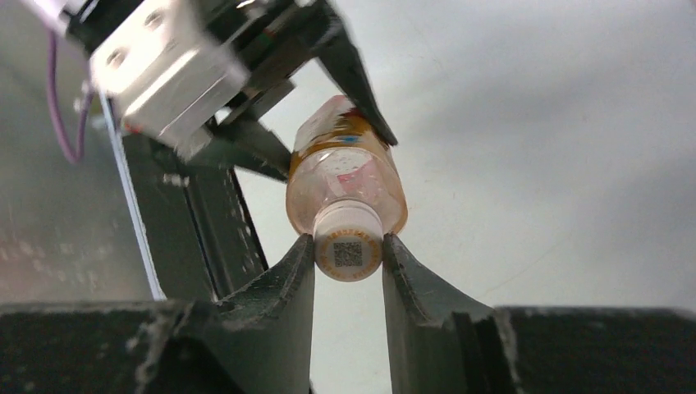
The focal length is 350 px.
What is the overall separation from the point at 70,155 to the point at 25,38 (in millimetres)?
198

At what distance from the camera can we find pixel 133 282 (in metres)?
0.409

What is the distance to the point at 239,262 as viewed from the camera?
418 millimetres

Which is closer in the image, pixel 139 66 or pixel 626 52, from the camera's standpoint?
pixel 139 66

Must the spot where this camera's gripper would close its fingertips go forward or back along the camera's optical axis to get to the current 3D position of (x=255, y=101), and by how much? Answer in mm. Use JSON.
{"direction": "forward", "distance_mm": 75}

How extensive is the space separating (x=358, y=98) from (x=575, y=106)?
15.62 inches

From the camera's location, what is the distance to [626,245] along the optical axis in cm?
42.7

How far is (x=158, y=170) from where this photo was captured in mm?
442

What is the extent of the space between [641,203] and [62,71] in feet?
2.565

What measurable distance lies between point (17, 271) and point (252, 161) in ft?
1.309

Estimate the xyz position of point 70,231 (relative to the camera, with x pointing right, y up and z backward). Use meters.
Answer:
(-0.340, -0.041, -0.423)

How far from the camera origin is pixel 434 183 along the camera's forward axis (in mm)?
445

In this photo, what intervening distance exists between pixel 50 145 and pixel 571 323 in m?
0.589

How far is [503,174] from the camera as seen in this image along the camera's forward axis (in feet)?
1.470

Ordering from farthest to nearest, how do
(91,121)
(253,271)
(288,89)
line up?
(91,121), (253,271), (288,89)

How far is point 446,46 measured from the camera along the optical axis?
49.3 centimetres

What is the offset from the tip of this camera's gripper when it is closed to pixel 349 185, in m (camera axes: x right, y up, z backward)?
(0.000, 0.024, -0.018)

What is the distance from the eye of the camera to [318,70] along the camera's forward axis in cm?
48.1

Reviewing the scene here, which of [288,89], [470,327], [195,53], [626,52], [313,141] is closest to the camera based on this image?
[470,327]

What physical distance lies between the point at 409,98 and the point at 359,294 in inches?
10.32

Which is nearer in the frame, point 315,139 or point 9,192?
point 315,139

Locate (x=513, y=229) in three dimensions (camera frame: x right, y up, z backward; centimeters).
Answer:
(19.9, -3.9, -43.1)

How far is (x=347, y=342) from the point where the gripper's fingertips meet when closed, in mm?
287

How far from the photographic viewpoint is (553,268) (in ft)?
1.378

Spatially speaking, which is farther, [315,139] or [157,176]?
[157,176]

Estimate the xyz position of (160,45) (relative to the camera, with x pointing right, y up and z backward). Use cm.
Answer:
(-6.2, 5.0, -11.4)

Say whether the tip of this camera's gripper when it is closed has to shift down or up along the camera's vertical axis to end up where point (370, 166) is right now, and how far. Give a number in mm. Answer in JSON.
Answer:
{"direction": "up", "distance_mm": 33}
